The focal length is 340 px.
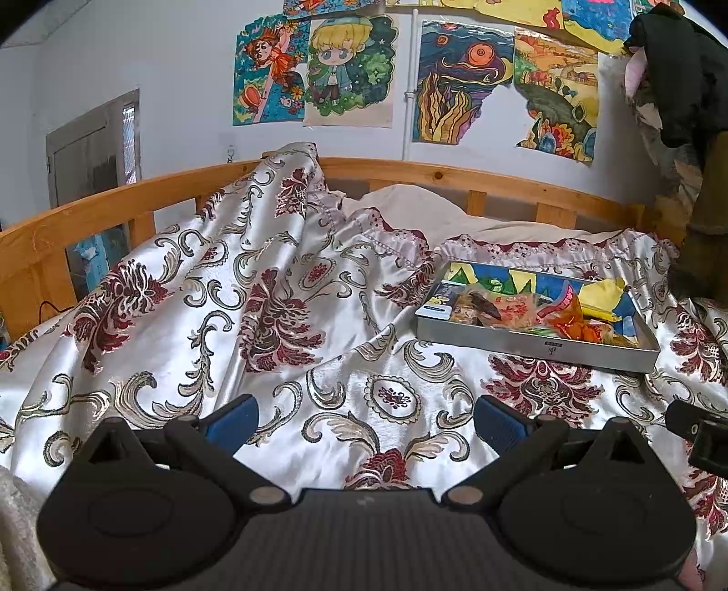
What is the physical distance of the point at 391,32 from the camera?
26.73 inches

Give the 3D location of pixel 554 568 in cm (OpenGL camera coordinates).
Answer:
(3.0, -4.0, -3.6)

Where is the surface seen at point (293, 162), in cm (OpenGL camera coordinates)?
(-15.8, 33.0, -65.8)

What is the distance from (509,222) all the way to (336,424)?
0.686 metres

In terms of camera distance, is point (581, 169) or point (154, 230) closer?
point (154, 230)

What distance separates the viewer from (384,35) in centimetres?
68.6

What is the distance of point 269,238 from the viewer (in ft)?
1.672

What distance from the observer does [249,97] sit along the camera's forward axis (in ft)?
2.744

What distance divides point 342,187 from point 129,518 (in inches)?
35.46

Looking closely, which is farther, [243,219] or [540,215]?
[540,215]

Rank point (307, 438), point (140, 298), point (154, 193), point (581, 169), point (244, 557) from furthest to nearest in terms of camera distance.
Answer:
point (581, 169)
point (154, 193)
point (140, 298)
point (307, 438)
point (244, 557)

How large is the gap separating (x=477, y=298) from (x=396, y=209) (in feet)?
1.238

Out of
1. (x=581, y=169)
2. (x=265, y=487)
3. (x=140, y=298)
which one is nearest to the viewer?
(x=265, y=487)

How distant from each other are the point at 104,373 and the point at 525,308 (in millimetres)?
505

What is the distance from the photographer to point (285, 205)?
562 millimetres

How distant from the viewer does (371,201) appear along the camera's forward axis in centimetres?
77.6

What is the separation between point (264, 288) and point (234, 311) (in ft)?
0.150

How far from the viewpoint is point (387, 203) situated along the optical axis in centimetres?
76.9

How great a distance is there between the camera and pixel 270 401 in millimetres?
290

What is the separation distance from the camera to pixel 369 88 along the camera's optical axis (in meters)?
0.772

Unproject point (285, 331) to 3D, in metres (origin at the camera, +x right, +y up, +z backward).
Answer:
(-0.099, -0.018, -0.404)

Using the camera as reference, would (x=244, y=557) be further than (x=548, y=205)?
No

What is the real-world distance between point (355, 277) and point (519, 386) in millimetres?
290
